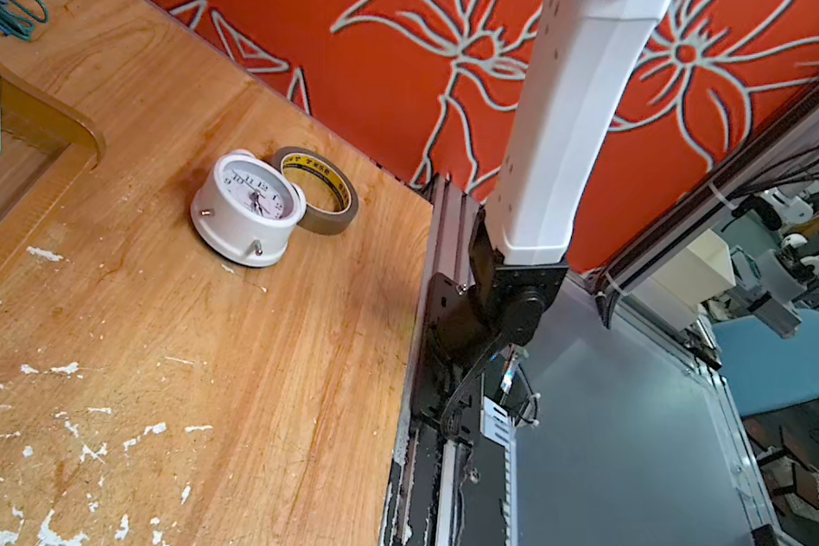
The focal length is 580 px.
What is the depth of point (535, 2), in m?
0.656
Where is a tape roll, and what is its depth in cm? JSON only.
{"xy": [324, 222], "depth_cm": 57.2}
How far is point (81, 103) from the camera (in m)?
0.502
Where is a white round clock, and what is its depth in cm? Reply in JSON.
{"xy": [249, 205], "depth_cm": 48.4}
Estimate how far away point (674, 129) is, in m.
0.711
